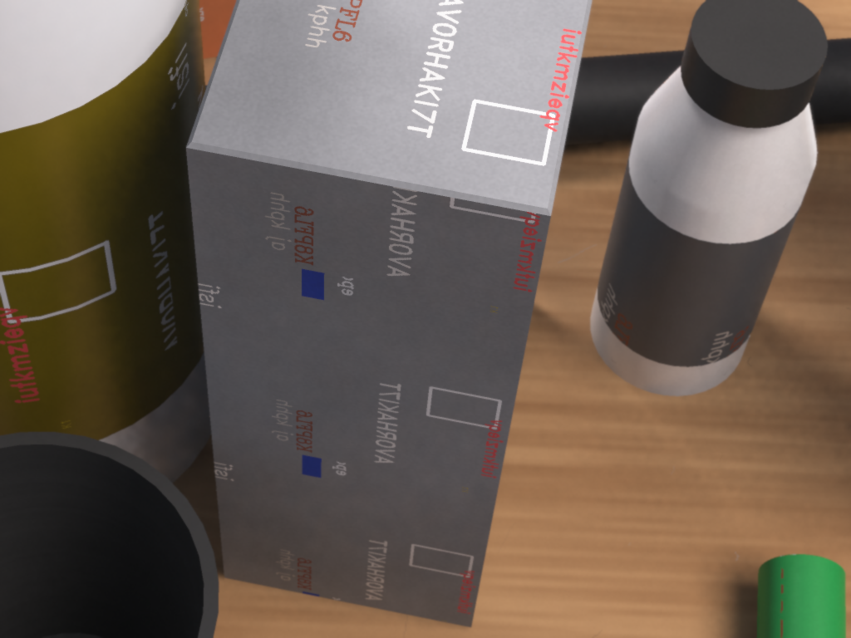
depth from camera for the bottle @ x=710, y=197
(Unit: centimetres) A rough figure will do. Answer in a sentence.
In this image, the depth of the bottle @ x=710, y=197 is roughly 41 centimetres.
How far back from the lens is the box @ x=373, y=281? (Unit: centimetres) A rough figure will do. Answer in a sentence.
The camera sees the box @ x=373, y=281 at a depth of 32 centimetres.
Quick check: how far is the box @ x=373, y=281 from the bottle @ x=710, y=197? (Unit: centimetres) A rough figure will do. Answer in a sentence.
Taking depth into account, the box @ x=373, y=281 and the bottle @ x=710, y=197 are 12 centimetres apart.
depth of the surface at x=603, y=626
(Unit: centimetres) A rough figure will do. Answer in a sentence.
The surface at x=603, y=626 lies at roughly 44 centimetres from the camera.
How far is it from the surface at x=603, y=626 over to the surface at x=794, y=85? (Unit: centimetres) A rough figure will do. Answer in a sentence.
The real-world distance between the surface at x=603, y=626 and the surface at x=794, y=85 is approximately 14 centimetres.
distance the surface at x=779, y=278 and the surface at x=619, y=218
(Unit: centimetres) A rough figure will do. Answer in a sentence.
Measured point to point, the surface at x=779, y=278 and the surface at x=619, y=218 are 8 centimetres apart.
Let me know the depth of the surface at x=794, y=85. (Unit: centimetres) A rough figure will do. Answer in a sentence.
The camera is separated from the surface at x=794, y=85 by 38 centimetres.
